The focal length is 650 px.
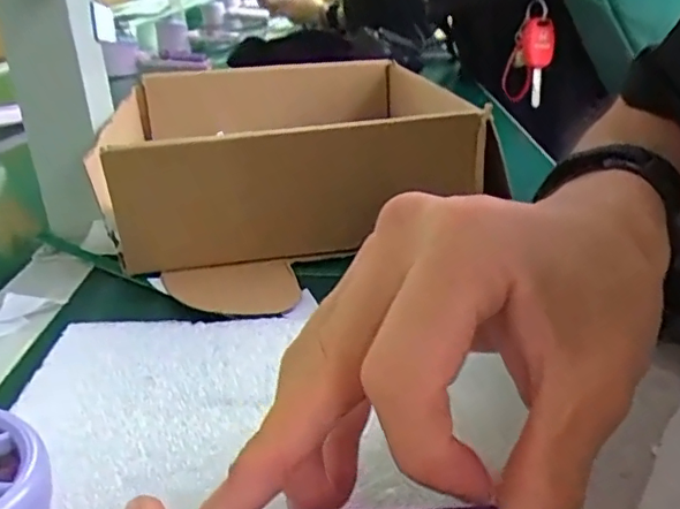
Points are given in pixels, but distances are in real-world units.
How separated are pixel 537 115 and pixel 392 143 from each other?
0.48 m

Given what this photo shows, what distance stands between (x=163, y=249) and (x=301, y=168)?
84mm

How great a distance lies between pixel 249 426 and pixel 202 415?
1.9cm

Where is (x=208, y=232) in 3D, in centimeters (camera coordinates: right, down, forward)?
(-6.9, -1.2, 34.2)

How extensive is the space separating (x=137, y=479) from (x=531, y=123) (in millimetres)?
667

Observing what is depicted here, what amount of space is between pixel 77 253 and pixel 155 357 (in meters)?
0.14

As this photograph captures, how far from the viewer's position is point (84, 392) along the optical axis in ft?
0.80

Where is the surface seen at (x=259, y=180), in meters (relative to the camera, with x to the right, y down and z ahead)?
(-0.041, -0.038, 0.331)

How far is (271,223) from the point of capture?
0.35 m

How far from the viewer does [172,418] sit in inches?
9.14

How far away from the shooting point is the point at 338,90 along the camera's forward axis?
514mm

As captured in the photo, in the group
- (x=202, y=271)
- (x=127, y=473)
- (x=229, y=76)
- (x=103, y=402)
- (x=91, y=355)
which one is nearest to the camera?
(x=127, y=473)

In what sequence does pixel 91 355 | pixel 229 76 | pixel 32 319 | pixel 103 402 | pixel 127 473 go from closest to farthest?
pixel 127 473 < pixel 103 402 < pixel 91 355 < pixel 32 319 < pixel 229 76

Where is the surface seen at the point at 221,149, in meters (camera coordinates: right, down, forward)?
(-0.057, -0.051, 0.317)

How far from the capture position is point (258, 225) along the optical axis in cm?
34.5

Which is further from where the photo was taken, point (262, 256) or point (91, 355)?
point (262, 256)

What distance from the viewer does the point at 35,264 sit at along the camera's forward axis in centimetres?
37.6

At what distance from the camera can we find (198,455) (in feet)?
0.70

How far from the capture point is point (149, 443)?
22.0cm

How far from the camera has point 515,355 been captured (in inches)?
6.33

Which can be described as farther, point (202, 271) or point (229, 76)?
point (229, 76)

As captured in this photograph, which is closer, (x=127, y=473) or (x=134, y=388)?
(x=127, y=473)
